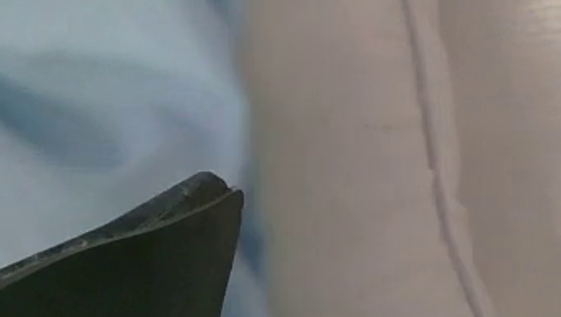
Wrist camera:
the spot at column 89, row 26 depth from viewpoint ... 207 mm
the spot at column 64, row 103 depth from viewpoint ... 213 mm
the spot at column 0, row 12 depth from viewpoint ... 216 mm
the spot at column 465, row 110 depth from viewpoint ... 348 mm
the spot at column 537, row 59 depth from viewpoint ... 323 mm
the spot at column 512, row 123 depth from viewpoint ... 336 mm
